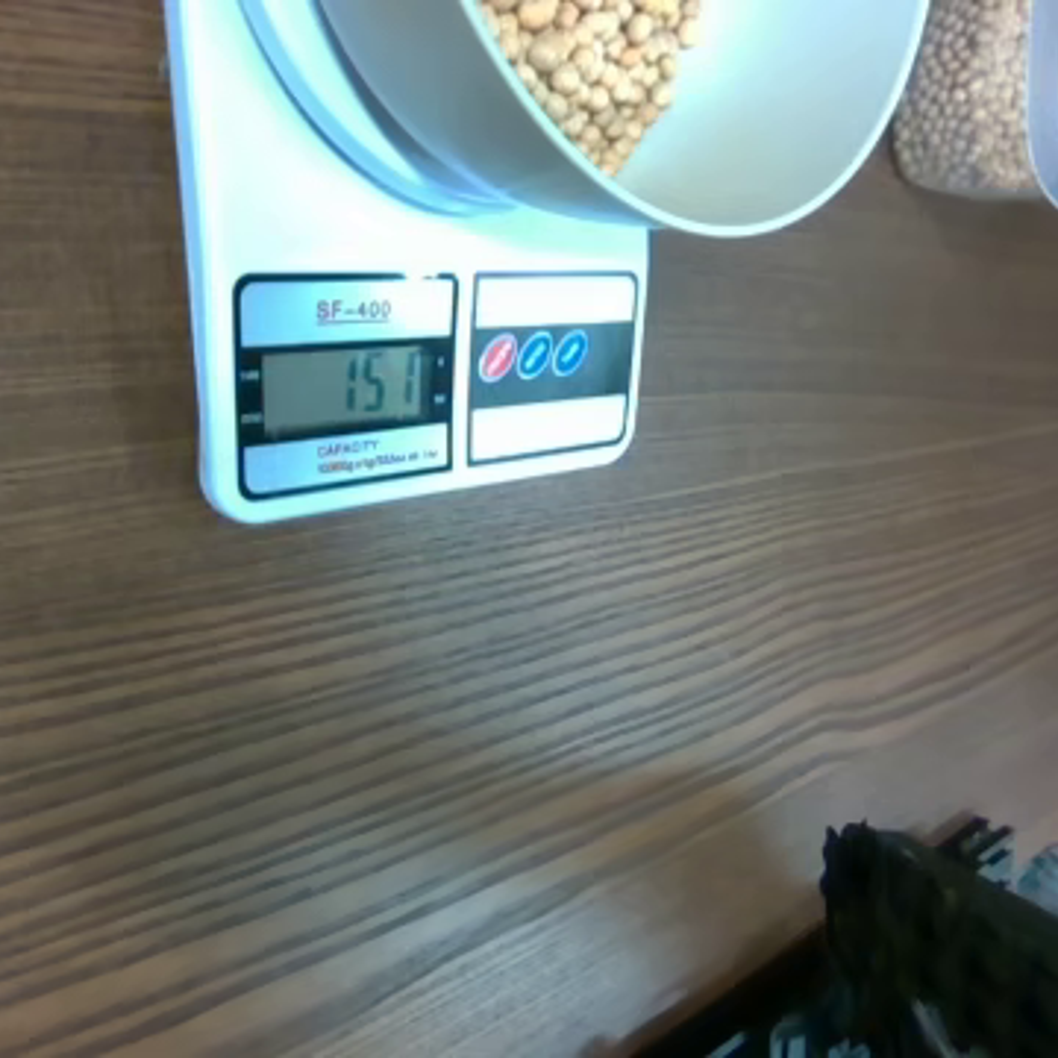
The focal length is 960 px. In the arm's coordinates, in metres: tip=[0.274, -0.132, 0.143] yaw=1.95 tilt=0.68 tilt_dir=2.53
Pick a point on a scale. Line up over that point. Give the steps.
Scale: at (415, 310)
Spot straight below the gripper: (31, 610)
Offset right in the image ≈ 0.096 m
Offset up in the image ≈ 0.075 m
Image right, in the arm's axes = (cos(yaw), sin(yaw)) = (cos(1.95), sin(1.95)) = (-0.370, 0.929)
Image up, in the arm's axes = (-sin(yaw), cos(yaw)) = (-0.929, -0.370)
Move = offset right · image right + offset up · image up = 0.096 · (-0.370, 0.929) + 0.075 · (-0.929, -0.370) = (-0.105, 0.061) m
Target = tip + move = (0.274, -0.132) + (-0.105, 0.061) = (0.169, -0.071) m
Distance to move = √((-0.105)² + 0.061²) = 0.121 m
Lined up to begin with (within 0.02 m)? 0.121 ≥ 0.02, so no
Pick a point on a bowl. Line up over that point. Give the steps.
Bowl: at (794, 74)
Spot straight below the gripper: (31, 610)
Offset right in the image ≈ 0.173 m
Offset up in the image ≈ 0.135 m
Image right, in the arm's axes = (cos(yaw), sin(yaw)) = (cos(1.95), sin(1.95)) = (-0.370, 0.929)
Image up, in the arm's axes = (-sin(yaw), cos(yaw)) = (-0.929, -0.370)
Move = offset right · image right + offset up · image up = 0.173 · (-0.370, 0.929) + 0.135 · (-0.929, -0.370) = (-0.189, 0.111) m
Target = tip + move = (0.274, -0.132) + (-0.189, 0.111) = (0.085, -0.021) m
Distance to move = √((-0.189)² + 0.111²) = 0.219 m
Lined up to begin with (within 0.02 m)? 0.219 ≥ 0.02, so no
